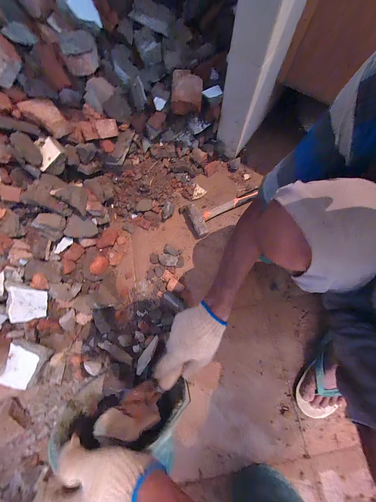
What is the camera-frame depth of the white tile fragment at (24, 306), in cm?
47.8
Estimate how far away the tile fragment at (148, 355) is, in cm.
48.0
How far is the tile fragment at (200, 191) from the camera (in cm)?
66.0
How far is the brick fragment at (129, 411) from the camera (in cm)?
36.8
